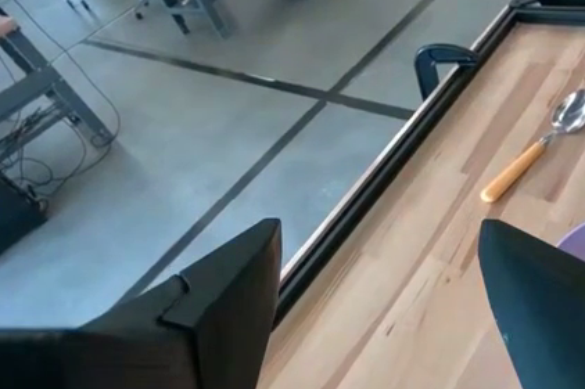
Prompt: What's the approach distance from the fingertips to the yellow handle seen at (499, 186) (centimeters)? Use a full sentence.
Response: Depth-wise, along the approach, the yellow handle seen at (499, 186) lies in front of the fingers by 36.2 centimeters.

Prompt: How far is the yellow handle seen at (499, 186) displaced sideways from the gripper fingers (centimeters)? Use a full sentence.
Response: The lateral move that lines the hand up with the yellow handle seen at (499, 186) is 15.4 centimeters right.

